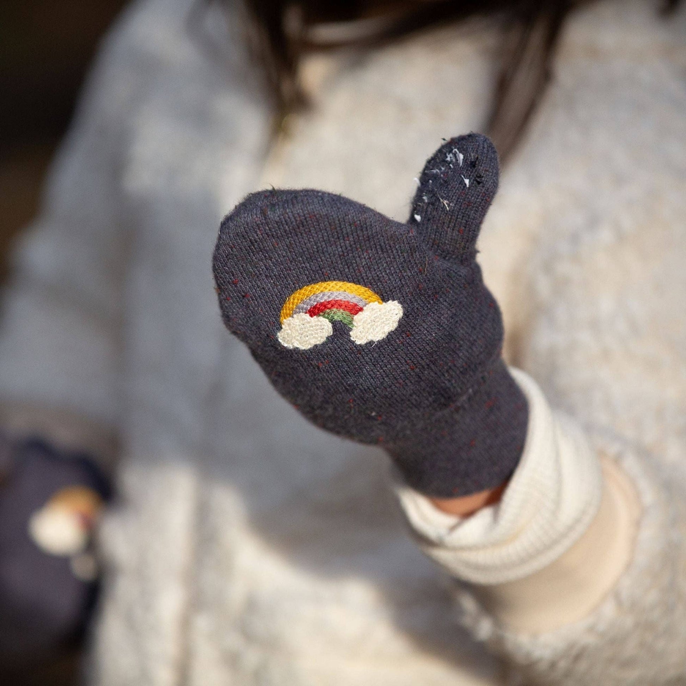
1. Distance of the yellow embroidered arc seen at (323, 289) from the lens (inches)?
14.8 inches.
2. Of the ribbed sweater cuff and the spot at pixel (408, 568), is the latter farther from the camera? Answer yes or no.
yes
3. I'd like the distance from the camera to the white embroidered cloud seen at (304, 331). Report lengths in inches.
Roughly 14.9 inches from the viewpoint.
4. Determine the distance from the yellow embroidered arc seen at (323, 289) to the rainbow embroidery patch seen at (336, 307). Report lengths in inches.
Somewhere around 0.3 inches.
5. what is the distance from camera to the spot at pixel (644, 388) minus the distance to the rainbow embroidery patch seen at (336, 307)
Report lengths in inches.
Around 3.5 inches deeper.
6. The spot at pixel (445, 367) or the spot at pixel (669, 0): which one is farther away from the camera?
The spot at pixel (669, 0) is more distant.
